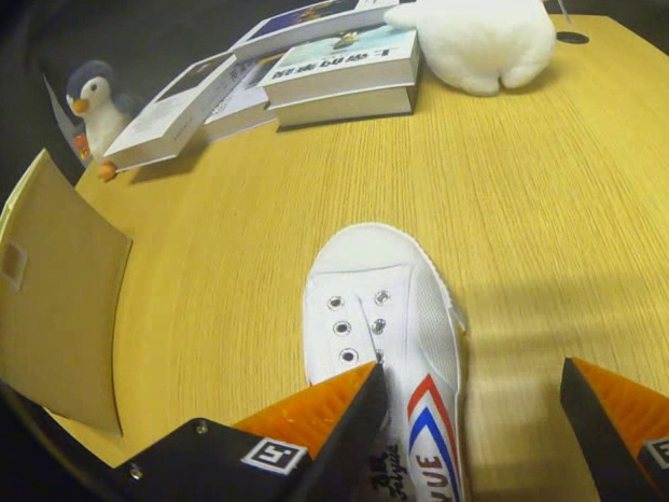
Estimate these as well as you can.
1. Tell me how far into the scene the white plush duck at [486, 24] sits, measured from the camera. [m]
0.245 meters.
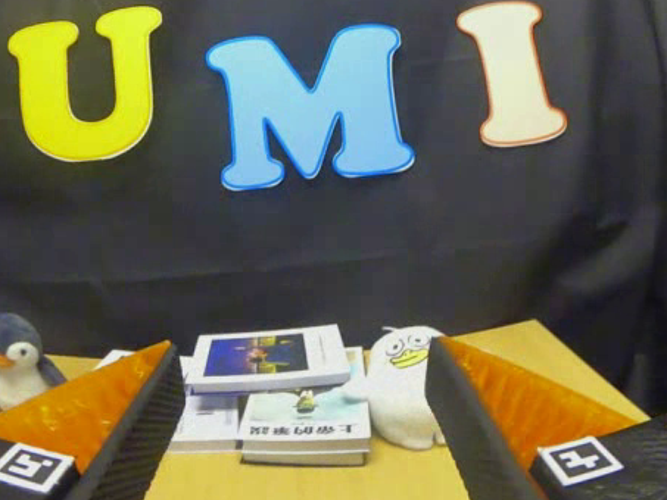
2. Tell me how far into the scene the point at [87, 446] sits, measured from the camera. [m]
0.092 meters.
